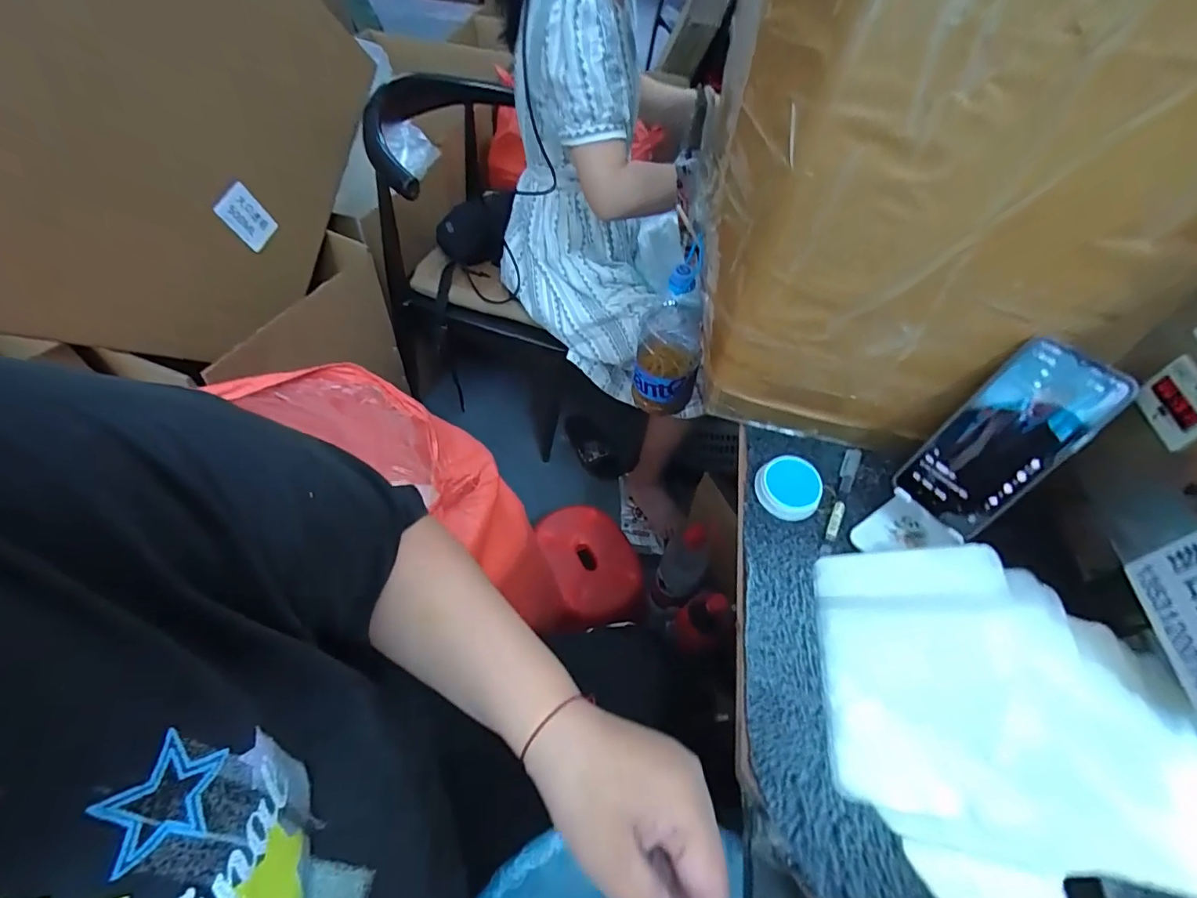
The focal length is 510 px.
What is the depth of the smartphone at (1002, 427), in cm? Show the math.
Edge pixels: (1094, 360), (935, 519)
True span across the line of sight ≈ 18.6 cm
Span in pixels = √((1094 - 935)² + (519 - 360)²) = 225 px
Distance from the camera = focal length · true span / span in pixels = 510 · 18.6 / 225 = 42.2 cm
